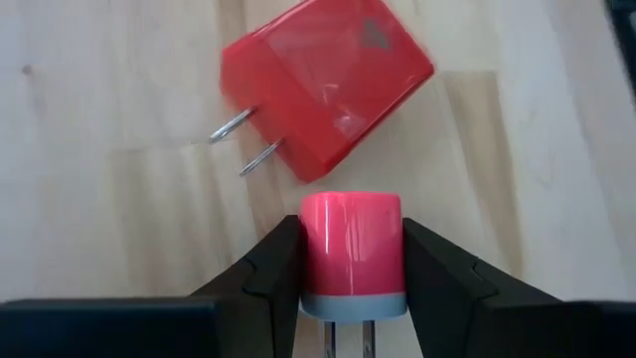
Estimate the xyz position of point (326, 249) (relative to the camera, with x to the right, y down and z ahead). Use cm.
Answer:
(0.2, 1.8, 8.5)

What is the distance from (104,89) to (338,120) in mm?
73

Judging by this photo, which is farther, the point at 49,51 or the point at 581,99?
the point at 581,99

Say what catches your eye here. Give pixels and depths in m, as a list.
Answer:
- pink plug [353, 252]: 0.084 m

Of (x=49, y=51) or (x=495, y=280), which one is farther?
(x=49, y=51)

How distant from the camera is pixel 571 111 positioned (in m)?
0.17

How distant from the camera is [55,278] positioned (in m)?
0.09

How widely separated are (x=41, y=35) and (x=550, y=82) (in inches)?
8.49

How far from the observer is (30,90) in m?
0.09

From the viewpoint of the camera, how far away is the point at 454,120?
142mm

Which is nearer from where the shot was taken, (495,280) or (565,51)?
(495,280)

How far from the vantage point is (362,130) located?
0.10 metres

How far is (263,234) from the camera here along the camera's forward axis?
0.11 m

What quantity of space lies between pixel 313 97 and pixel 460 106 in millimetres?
84

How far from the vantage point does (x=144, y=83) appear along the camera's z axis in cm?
10.3

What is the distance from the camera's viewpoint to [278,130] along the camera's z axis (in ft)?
0.32

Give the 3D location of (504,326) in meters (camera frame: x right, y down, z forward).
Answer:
(0.030, 0.023, 0.052)

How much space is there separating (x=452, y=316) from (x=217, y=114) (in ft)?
0.30
